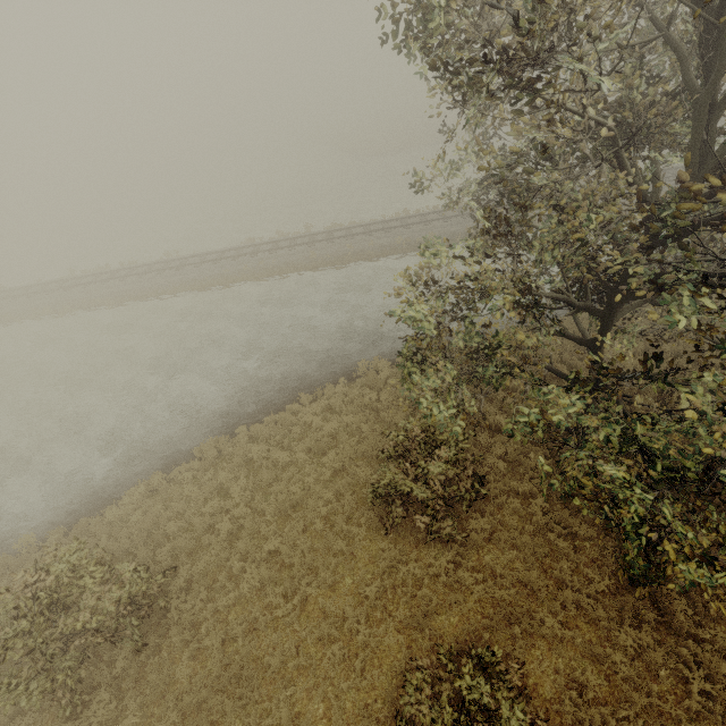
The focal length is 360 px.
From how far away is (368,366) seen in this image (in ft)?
53.0

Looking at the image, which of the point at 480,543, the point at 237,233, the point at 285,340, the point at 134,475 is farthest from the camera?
the point at 237,233

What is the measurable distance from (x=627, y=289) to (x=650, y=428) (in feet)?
10.4

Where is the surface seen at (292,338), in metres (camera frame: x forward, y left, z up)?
(18.97, 3.70, 1.27)

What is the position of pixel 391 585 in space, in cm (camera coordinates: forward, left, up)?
(931, -74, -572)

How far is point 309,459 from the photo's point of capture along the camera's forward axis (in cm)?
1253

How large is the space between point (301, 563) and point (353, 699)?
10.3ft

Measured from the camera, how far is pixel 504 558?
30.8 ft

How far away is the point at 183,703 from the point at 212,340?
15.7 m

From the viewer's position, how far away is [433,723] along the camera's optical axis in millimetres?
5504

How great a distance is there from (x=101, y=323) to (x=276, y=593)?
2263 cm

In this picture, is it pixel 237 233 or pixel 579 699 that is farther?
pixel 237 233

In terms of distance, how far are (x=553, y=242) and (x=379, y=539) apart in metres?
8.83

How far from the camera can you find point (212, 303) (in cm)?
2372

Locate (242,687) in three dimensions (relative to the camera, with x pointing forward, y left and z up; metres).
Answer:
(8.20, 2.73, -7.34)

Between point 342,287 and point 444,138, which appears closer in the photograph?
point 342,287

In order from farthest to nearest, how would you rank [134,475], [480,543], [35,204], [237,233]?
[35,204] → [237,233] → [134,475] → [480,543]

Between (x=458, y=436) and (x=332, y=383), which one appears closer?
(x=458, y=436)

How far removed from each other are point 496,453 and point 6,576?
49.9 feet

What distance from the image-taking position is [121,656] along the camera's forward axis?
8.47m

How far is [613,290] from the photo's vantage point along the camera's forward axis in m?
8.42

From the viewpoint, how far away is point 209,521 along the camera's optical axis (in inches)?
440

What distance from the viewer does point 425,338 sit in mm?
9383
